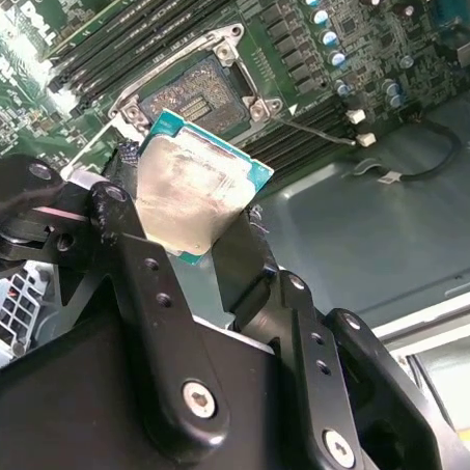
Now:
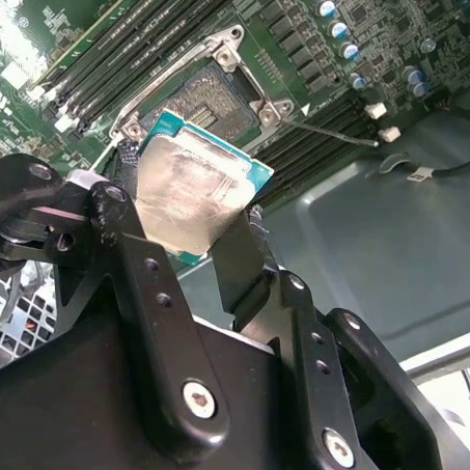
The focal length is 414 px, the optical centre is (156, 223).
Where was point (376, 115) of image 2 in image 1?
[355, 120]
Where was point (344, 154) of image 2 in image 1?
[324, 154]
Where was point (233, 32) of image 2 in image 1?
[234, 30]
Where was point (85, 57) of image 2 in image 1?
[94, 37]
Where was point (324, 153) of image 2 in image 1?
[306, 151]
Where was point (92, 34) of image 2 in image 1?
[104, 16]
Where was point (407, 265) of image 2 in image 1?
[370, 255]
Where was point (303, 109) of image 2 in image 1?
[290, 109]
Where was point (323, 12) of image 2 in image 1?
[316, 21]
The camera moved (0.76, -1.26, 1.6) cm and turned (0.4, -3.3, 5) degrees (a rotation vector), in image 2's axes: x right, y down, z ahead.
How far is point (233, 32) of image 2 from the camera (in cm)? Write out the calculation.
In image 1: (234, 30)
Lens distortion: small
Corrected for the turn = (234, 30) rotated by (-0.4, 3.3, -5) degrees = (241, 24)
Parallax in x = 241 - 233 = 8 px, too small to triangulate
Estimated depth: about 23.2 cm
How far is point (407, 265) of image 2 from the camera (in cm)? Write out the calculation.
In image 1: (370, 255)
Lens distortion: small
Corrected for the turn = (370, 255) rotated by (-0.4, 3.3, -5) degrees = (403, 239)
Parallax in y = 239 - 265 = -26 px
Pixels from centre = 239 - 223 = 16 px
Depth = (focal length * move down - pixels from centre * move ahead) / parallax = (414 * (-1.26) - 16 * 1.6) / (-26) = (-521.64 - 25.6) / (-26) = -547.24 / (-26) = 21.0 cm
